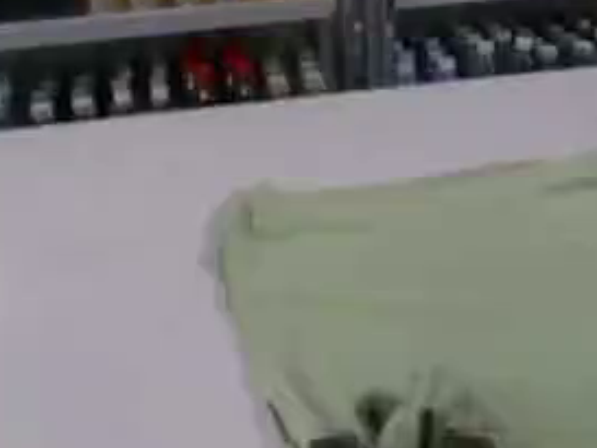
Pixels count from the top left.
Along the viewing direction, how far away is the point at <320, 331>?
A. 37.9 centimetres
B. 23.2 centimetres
A
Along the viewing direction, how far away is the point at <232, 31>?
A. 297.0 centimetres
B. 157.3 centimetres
B
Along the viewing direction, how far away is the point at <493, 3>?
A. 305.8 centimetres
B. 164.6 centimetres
B
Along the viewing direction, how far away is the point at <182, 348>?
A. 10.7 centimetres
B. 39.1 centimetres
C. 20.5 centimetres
B
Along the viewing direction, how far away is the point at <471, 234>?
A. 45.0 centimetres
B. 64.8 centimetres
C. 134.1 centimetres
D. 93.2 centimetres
A
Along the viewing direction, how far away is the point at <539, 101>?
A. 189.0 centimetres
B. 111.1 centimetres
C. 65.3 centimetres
C
